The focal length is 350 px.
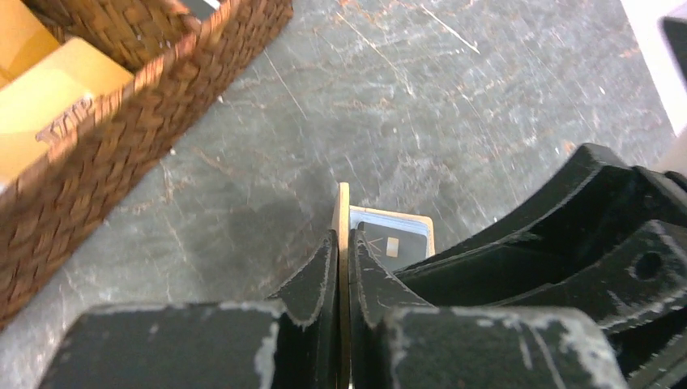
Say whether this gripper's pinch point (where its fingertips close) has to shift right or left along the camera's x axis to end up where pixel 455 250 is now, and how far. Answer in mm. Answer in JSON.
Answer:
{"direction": "right", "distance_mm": 48}

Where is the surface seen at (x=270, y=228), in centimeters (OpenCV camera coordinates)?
(-4.5, 1.9, 19.7)

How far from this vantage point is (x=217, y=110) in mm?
200

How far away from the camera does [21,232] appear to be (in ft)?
0.346

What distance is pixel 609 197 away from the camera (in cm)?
12.6

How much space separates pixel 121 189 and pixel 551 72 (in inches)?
15.86

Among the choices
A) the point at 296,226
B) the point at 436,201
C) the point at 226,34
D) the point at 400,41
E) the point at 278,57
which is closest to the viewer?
the point at 226,34

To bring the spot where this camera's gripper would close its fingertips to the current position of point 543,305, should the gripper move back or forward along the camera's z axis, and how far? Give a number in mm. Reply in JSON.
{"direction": "back", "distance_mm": 41}

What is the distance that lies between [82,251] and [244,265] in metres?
0.072

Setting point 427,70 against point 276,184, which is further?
point 427,70

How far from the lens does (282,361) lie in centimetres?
3.6

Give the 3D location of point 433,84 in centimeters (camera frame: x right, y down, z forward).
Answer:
(6.9, -9.0, 28.4)

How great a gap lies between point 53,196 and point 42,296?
0.226ft

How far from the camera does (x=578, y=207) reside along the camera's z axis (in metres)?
0.128

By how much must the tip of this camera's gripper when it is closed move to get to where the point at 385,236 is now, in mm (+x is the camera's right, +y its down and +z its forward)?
(23, 5, 57)

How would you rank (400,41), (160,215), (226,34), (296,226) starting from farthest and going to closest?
(400,41) → (296,226) → (160,215) → (226,34)

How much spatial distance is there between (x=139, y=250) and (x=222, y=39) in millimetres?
106

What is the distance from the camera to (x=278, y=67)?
0.736 feet

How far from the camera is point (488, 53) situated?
32.8 cm

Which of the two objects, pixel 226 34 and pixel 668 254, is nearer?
pixel 668 254

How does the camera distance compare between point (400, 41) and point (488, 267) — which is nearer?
point (488, 267)

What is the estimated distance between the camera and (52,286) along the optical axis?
150mm

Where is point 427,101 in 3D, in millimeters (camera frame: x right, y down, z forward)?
(62, -74, 276)

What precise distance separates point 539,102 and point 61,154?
0.375m

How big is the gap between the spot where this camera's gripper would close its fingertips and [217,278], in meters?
0.076

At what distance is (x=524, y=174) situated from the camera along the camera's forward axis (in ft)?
1.010

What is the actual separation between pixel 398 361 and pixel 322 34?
0.827 feet
